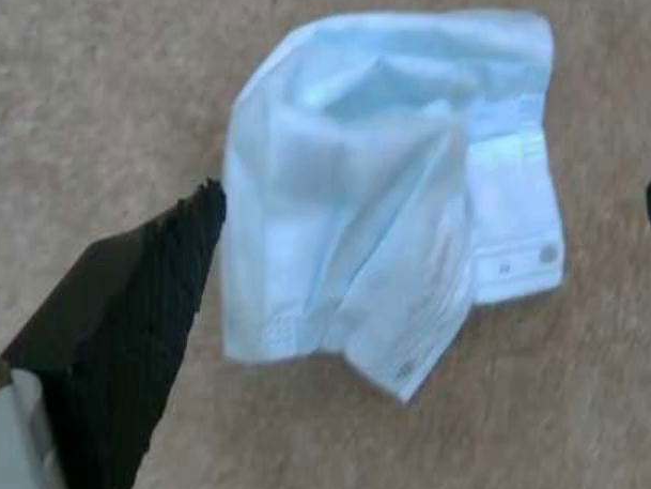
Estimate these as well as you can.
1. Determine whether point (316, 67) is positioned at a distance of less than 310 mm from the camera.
yes
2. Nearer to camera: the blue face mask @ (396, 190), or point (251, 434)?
the blue face mask @ (396, 190)
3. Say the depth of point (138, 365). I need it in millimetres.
90 mm
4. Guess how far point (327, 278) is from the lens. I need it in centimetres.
15.2 cm
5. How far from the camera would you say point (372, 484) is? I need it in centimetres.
18.4 cm
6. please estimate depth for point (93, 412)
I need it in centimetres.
7.8 cm
